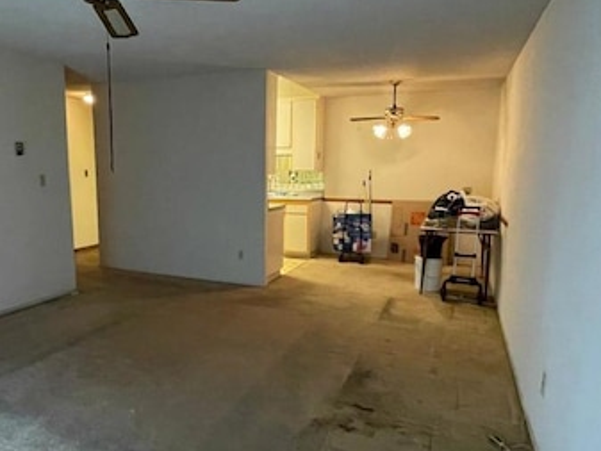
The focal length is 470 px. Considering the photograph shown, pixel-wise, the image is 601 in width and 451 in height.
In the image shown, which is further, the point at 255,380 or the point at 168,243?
the point at 168,243

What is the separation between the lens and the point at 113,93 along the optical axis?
225 inches

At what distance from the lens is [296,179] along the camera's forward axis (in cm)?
733

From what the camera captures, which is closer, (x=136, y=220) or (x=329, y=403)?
(x=329, y=403)

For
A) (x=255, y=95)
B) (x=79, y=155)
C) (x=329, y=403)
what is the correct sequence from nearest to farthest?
(x=329, y=403), (x=255, y=95), (x=79, y=155)

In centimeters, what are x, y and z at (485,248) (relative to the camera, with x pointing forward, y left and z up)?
(545, -198, -26)

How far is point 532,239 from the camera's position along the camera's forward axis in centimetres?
310

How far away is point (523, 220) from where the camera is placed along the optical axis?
11.6 ft

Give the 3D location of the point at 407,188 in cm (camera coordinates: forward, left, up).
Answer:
(711, -149, 53)

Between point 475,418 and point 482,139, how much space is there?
4.79m

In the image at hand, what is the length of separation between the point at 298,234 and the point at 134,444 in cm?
501

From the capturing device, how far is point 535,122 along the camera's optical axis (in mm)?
3331

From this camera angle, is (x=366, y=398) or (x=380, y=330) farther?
(x=380, y=330)

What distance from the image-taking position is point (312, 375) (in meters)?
3.12

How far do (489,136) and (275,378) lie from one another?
5.01 meters

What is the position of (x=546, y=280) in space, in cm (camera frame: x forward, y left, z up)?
(256, -122, -29)

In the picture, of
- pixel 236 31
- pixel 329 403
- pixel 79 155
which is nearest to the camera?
pixel 329 403

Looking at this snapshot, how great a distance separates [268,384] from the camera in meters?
2.94

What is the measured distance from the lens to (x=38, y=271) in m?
4.46

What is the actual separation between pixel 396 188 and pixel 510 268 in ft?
10.6

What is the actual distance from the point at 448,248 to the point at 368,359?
3.82 metres

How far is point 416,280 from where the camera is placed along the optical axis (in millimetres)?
5535

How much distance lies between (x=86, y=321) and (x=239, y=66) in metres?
3.00
